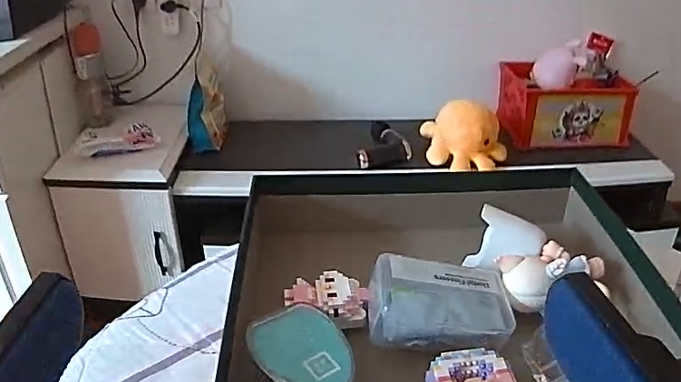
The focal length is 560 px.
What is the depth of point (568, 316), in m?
0.095
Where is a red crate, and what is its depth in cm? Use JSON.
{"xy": [586, 114], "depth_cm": 127.5}
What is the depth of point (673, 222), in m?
1.189
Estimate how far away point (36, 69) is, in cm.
113.6
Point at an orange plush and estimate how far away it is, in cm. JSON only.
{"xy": [465, 130], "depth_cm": 120.6}
